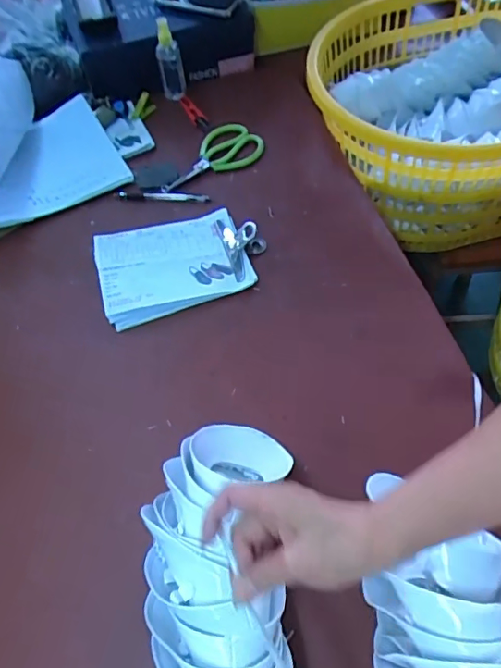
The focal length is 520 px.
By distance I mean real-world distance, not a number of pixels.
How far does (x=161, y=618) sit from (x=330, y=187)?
26.38 inches

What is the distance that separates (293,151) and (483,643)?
77.4 centimetres

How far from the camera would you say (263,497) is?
1.326 feet

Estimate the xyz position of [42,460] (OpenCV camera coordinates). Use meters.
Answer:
(-0.256, 0.155, 0.642)

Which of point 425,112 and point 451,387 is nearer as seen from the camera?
point 451,387

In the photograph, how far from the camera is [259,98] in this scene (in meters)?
1.045

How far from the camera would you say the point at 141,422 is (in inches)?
25.69

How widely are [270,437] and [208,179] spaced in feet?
1.538

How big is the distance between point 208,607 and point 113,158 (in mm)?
739

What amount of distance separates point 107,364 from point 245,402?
0.193 meters

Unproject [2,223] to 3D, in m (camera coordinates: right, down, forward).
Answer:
(-0.396, -0.176, 0.834)

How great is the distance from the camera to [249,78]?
3.488 feet

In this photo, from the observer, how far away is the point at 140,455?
0.635m

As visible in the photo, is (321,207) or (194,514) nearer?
(194,514)

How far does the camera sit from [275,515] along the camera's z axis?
39.8cm

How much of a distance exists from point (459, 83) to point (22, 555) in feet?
3.469

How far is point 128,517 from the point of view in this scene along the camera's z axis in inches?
24.02

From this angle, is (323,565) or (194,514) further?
(194,514)

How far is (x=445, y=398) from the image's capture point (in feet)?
2.131

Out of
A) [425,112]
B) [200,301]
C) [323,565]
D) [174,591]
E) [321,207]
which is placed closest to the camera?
[323,565]

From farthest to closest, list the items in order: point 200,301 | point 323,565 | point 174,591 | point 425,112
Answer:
point 425,112
point 200,301
point 174,591
point 323,565

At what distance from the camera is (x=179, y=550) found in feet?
1.542

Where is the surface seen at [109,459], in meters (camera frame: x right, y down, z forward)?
(-0.172, 0.153, 0.638)
